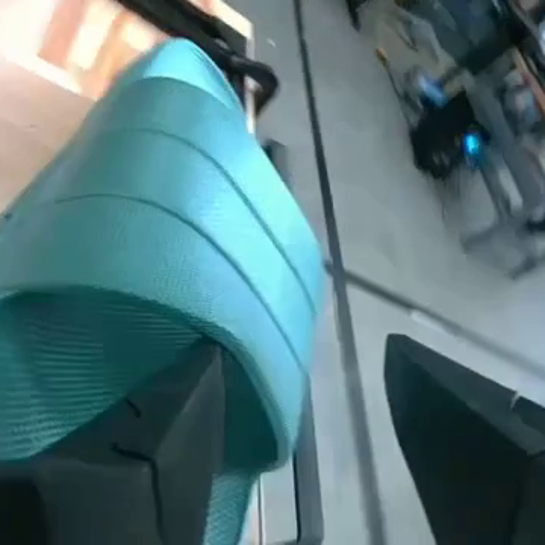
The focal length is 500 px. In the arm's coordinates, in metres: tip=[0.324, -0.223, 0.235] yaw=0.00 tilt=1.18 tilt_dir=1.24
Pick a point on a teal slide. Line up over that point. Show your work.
Teal slide: pixel (149, 252)
Spot straight below the gripper: (281, 375)
Error right in the image: about -0.038 m
Error up in the image: about 0.015 m
Image right, in the arm's axes = (cos(yaw), sin(yaw)) = (cos(0.00), sin(0.00)) = (1.000, 0.000)
Image up, in the arm's axes = (-sin(yaw), cos(yaw)) = (0.000, 1.000)
Move = error right * image right + error up * image up = -0.038 * (1.000, 0.000) + 0.015 * (0.000, 1.000) = (-0.038, 0.015) m
New position = tip + move = (0.324, -0.223) + (-0.038, 0.015) = (0.286, -0.208) m
Distance to move = sqrt((-0.038)^2 + 0.015^2) = 0.041 m
Lined up to begin with (within 0.02 m)? 0.041 >= 0.02, so no
